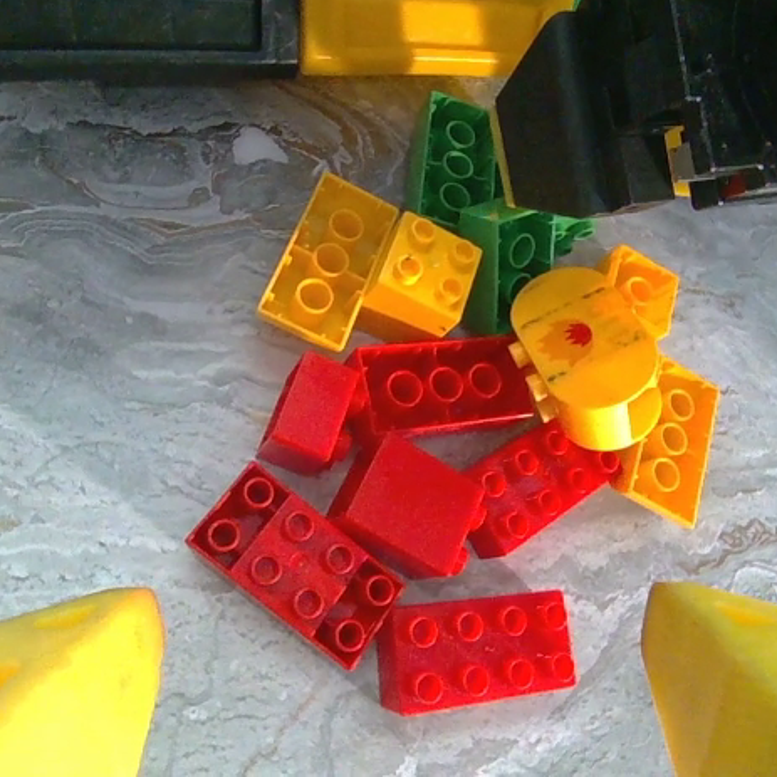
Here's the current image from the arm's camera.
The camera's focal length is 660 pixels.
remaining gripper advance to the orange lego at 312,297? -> Roughly 14.8 centimetres.
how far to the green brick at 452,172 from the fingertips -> Estimated at 21.7 centimetres.
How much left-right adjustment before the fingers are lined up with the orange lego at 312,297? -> 3.0 centimetres to the left.
